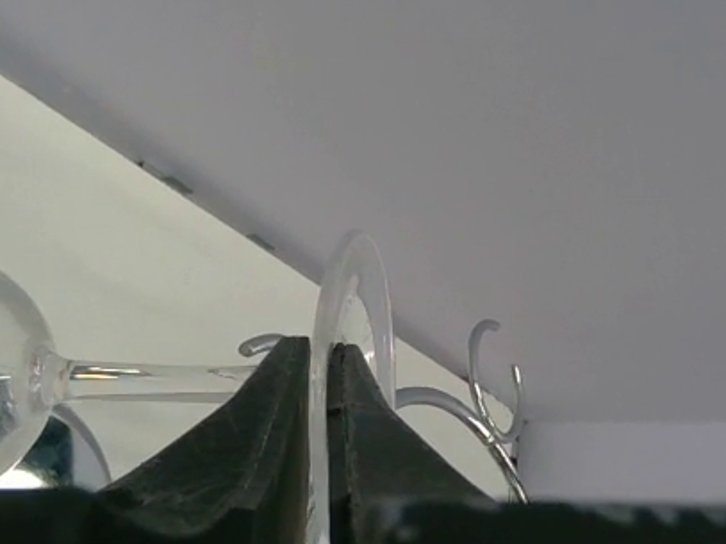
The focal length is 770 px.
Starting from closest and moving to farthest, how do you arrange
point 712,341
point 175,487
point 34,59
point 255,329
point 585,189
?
point 175,487 < point 34,59 < point 585,189 < point 255,329 < point 712,341

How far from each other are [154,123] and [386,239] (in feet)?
0.591

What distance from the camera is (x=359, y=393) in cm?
11.0

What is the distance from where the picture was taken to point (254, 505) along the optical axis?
0.069 meters

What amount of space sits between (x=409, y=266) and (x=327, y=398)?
0.471 m

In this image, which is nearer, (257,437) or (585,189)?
(257,437)

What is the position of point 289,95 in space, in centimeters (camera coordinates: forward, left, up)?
(39.6, 3.8, 9.1)

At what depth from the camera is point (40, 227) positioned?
0.400 meters

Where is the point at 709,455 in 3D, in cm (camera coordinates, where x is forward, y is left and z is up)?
(85.9, -38.3, -20.3)

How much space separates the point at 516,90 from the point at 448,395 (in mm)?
455

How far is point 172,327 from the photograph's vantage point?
0.471 metres

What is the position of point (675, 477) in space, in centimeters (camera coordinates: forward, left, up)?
(86.8, -34.9, -22.9)

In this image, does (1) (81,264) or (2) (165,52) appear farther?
(1) (81,264)

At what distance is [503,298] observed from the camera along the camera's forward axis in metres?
0.611

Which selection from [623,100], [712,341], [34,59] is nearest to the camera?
[623,100]

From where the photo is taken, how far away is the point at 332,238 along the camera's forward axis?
0.551 m

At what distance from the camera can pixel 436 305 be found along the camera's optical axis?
64.6cm

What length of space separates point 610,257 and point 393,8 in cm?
26.5

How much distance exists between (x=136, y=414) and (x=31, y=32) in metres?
0.214

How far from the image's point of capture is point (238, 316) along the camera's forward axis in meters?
0.523

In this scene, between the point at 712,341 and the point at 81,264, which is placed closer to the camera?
the point at 81,264

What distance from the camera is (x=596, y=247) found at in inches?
19.85

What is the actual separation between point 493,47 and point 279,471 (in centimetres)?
28.9
